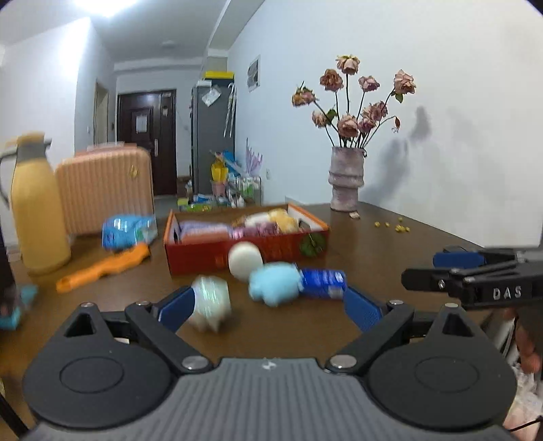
The orange comb @ [102, 268] has a depth from the camera of 446 millimeters.
The depth of the table @ [390, 237] is 664 millimeters.
In camera coordinates, the spot at [97, 71] has a depth of 2462 millimeters.
Given the spot at [214, 51] and the white ball @ [245, 260], the farther one from the lens is the spot at [214, 51].
Measured point to point, the white ball @ [245, 260] and the table @ [390, 237] are 451 millimeters apart.
From the camera's viewpoint, the closer of the spot at [447, 315] and the spot at [415, 298] is the spot at [447, 315].
The z-distance from the camera to the blue packet @ [322, 282] is 395 millimeters.
